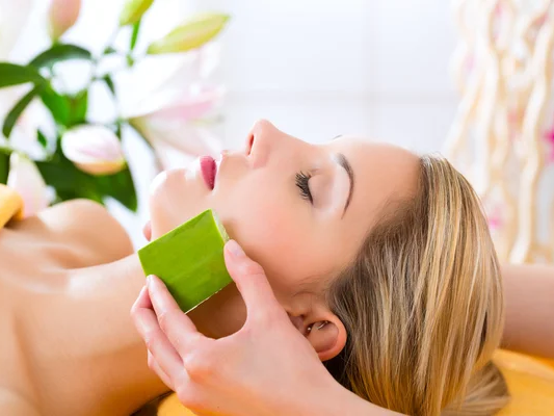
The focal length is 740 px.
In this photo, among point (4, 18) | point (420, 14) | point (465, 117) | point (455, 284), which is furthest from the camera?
point (420, 14)

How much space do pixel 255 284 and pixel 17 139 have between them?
1404mm

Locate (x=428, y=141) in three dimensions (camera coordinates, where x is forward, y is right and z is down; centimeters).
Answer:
(262, 54, -24)

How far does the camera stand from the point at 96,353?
1113 mm

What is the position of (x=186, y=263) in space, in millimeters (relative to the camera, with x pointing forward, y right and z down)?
(996, -122, 75)

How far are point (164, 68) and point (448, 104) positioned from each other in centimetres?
135

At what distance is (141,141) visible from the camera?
7.63ft

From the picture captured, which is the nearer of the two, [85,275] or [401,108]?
[85,275]

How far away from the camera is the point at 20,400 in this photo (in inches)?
40.2

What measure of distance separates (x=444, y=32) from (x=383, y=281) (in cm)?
171

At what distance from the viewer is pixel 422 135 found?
103 inches

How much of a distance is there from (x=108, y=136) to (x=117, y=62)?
115cm

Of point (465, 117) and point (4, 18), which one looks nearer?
point (4, 18)

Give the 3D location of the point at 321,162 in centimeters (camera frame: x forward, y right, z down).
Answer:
(107, 7, -7)

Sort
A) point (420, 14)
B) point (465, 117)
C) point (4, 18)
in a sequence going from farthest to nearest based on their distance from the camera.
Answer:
point (420, 14), point (465, 117), point (4, 18)

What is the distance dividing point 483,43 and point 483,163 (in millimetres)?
323

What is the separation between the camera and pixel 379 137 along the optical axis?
2.62 metres

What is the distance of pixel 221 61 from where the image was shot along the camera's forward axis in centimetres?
250

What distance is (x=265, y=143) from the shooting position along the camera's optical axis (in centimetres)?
106

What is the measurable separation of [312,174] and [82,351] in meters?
0.44

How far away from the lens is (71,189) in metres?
1.54

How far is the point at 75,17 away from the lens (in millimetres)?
1321

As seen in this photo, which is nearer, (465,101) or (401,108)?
(465,101)
